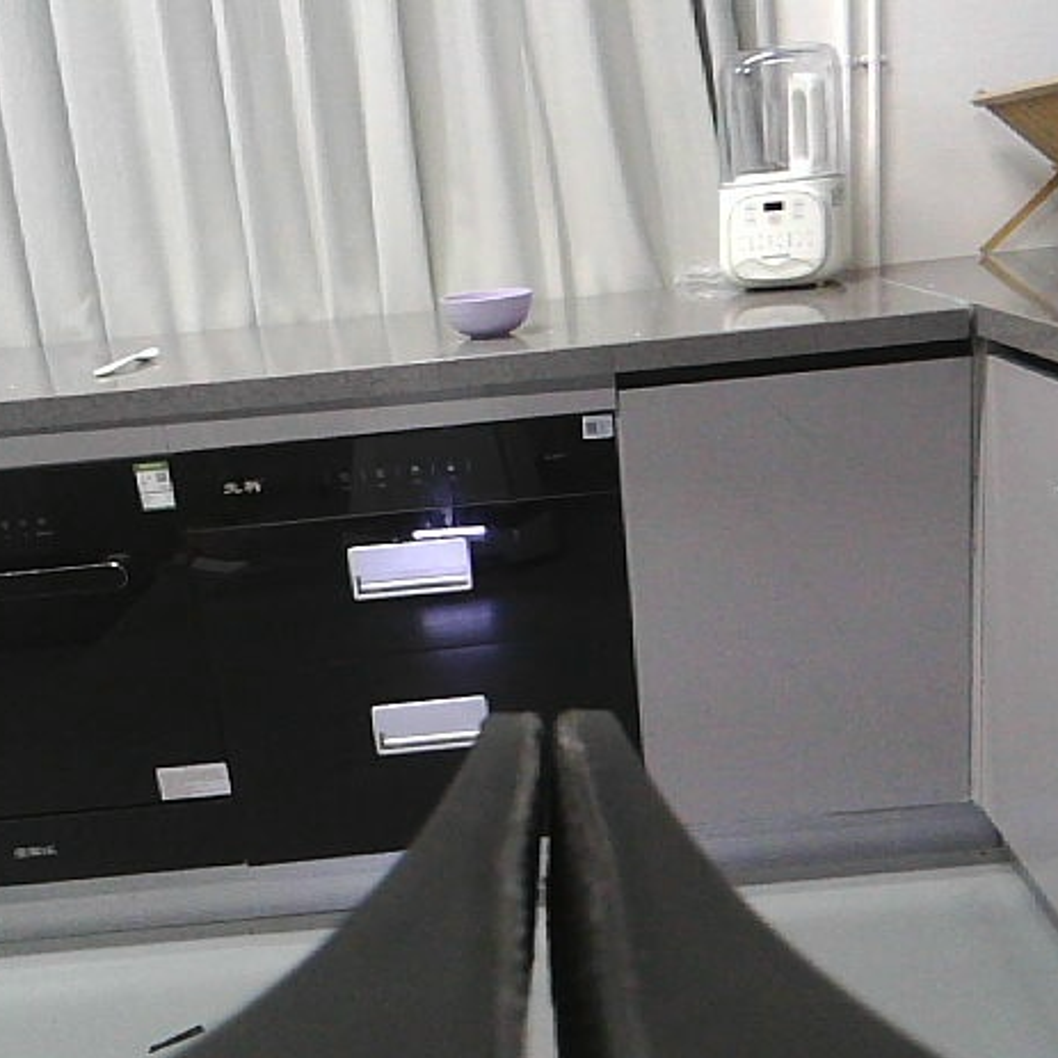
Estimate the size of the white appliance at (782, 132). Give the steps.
True size ~ 34.3 cm
Opposite edges: (781, 49), (785, 284)
Size in the image = sqrt((785 - 781)**2 + (284 - 49)**2) = 235 px
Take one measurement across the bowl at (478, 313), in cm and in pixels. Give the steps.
True size ~ 11.9 cm
Opposite edges: (444, 313), (529, 313)
Size in the image = 529 - 444 = 85 px
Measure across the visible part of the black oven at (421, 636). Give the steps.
True size ~ 55.8 cm
Opposite edges: (213, 659), (629, 615)
Size in the image = sqrt((629 - 213)**2 + (659 - 615)**2) = 418 px
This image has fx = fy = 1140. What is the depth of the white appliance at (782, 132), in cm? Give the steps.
Distance from the camera = focal length * true size / size in the image = 1140 * 34.3 / 235 = 166.4 cm
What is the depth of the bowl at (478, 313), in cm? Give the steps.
Distance from the camera = focal length * true size / size in the image = 1140 * 11.9 / 85 = 159.6 cm
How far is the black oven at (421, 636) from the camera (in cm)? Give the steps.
Distance from the camera = focal length * true size / size in the image = 1140 * 55.8 / 418 = 152.2 cm
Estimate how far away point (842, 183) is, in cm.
173.3
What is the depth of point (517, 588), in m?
1.50
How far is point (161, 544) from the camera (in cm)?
146.7
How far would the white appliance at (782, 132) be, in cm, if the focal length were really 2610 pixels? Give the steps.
Distance from the camera = focal length * true size / size in the image = 2610 * 34.3 / 235 = 380.9 cm
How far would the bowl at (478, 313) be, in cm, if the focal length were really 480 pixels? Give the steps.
Distance from the camera = focal length * true size / size in the image = 480 * 11.9 / 85 = 67.2 cm
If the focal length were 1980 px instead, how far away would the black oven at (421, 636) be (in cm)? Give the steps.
Distance from the camera = focal length * true size / size in the image = 1980 * 55.8 / 418 = 264.3 cm
